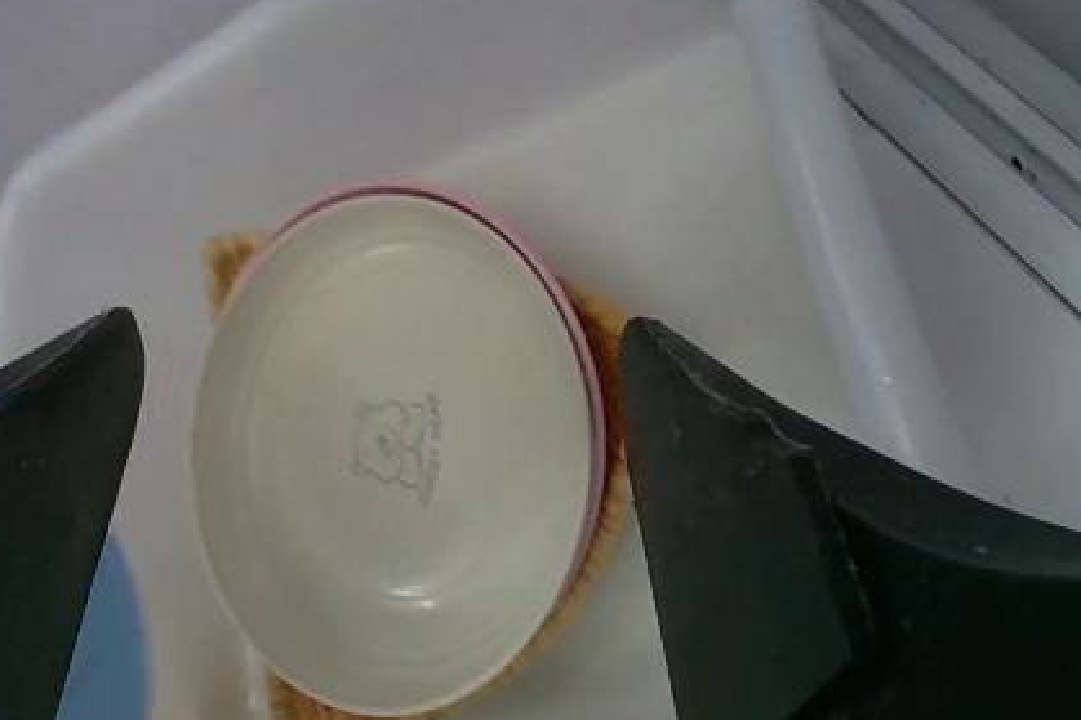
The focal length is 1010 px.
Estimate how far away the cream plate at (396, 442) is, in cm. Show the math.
Physical size ~ 19.5 cm
Edge pixels: (397, 192), (397, 713)
Apparent size = 713 - 192 = 521 px
Depth = focal length * physical size / apparent size = 1010 * 19.5 / 521 = 37.8 cm
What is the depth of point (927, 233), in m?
0.34
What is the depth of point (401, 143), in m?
0.46
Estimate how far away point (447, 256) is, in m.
0.40
